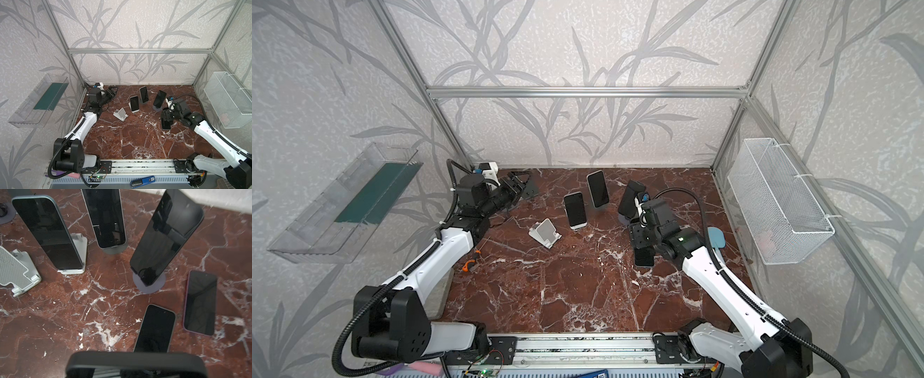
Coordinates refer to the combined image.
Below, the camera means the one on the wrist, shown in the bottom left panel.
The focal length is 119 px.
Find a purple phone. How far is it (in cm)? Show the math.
Pixel: (200, 302)
Edges: (198, 333), (202, 271)
Apparent size = √((202 - 198)² + (333 - 271)²) = 62 px
Physical size ≈ 14.7 cm
Distance from the camera = focal length · physical size / apparent size = 119 · 14.7 / 62 = 28.2 cm
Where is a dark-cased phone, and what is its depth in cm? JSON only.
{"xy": [155, 330], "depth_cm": 27.3}
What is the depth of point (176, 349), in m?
0.27
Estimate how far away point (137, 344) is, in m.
0.27
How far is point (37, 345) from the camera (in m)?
0.28
